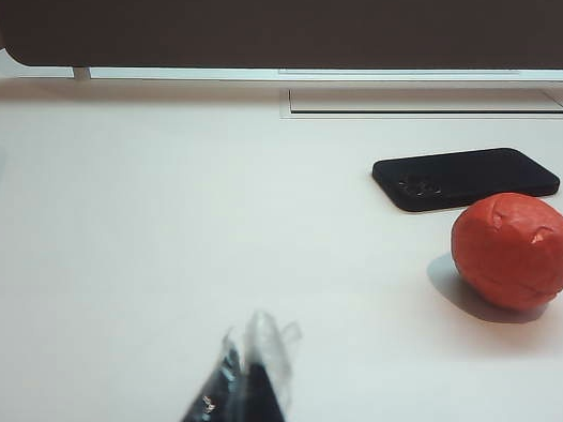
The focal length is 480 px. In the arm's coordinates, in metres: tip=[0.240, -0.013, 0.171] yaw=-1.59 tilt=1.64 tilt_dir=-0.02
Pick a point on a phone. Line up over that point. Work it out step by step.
Phone: at (423, 183)
Spot straight below the gripper: below the picture
Error right in the picture ~ 0.131 m
Error up in the picture ~ 0.336 m
Picture right, in the arm's axes = (cos(yaw), sin(yaw)) = (cos(-1.59), sin(-1.59)) = (-0.019, -1.000)
Picture up, in the arm's axes = (-sin(yaw), cos(yaw)) = (1.000, -0.019)
Move = error right * picture right + error up * picture up = 0.131 * (-0.019, -1.000) + 0.336 * (1.000, -0.019) = (0.334, -0.137) m
New position = tip + move = (0.240, -0.013) + (0.334, -0.137) = (0.574, -0.150) m
Length of the move = sqrt(0.334**2 + (-0.137)**2) = 0.361 m
Lined up to begin with (within 0.02 m)? 0.361 >= 0.02, so no
